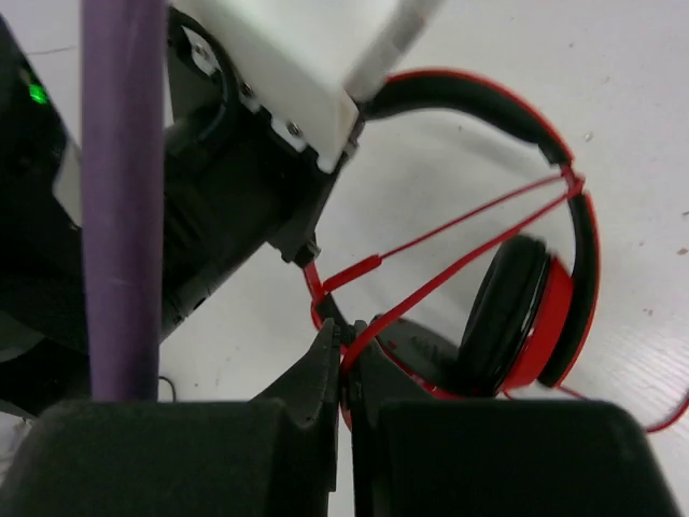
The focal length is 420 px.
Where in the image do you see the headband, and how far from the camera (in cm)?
(581,238), 22.4 cm

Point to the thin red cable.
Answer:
(447, 273)

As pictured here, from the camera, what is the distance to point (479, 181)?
367mm

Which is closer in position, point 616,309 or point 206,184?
point 206,184

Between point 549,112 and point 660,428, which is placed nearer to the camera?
point 660,428

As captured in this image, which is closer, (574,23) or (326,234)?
(574,23)

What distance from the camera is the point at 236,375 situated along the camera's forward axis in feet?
1.630

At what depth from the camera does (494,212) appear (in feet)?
1.170

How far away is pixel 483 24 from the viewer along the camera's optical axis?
1.253 feet

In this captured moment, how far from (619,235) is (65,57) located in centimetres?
65.8

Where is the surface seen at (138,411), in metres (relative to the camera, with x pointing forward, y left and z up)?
(0.034, 0.017, -0.012)

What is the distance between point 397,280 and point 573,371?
0.529 ft

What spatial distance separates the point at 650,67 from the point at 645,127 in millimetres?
46

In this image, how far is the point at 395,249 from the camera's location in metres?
0.402

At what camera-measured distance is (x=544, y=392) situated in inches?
12.59

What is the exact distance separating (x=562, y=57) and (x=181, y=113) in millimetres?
320

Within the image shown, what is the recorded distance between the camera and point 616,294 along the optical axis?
30.3cm

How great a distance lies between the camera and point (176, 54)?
0.451 feet

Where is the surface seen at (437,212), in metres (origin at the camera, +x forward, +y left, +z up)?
(0.384, -0.079, 0.046)
